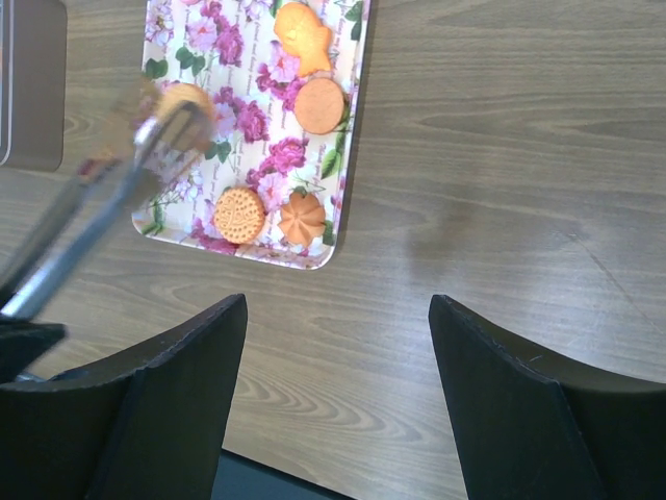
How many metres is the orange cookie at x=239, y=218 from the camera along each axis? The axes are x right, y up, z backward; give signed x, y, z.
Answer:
(-0.084, 0.030, -0.348)
